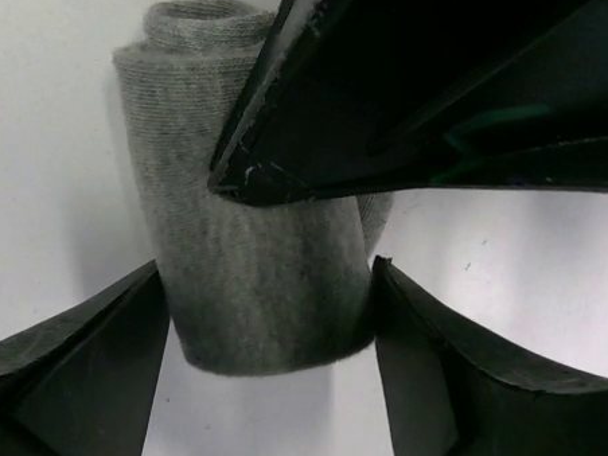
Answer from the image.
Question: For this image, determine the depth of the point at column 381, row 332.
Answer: 13.1 cm.

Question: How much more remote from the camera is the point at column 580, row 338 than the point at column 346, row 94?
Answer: 13.9 cm.

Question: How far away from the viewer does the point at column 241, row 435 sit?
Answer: 18.7 cm.

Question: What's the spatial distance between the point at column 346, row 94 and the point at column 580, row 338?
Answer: 18.5 cm.

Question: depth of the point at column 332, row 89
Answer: 7.6 cm.

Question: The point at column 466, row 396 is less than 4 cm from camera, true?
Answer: No.

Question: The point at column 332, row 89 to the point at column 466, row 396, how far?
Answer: 4.6 cm.

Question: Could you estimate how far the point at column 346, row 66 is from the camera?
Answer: 7.1 cm.

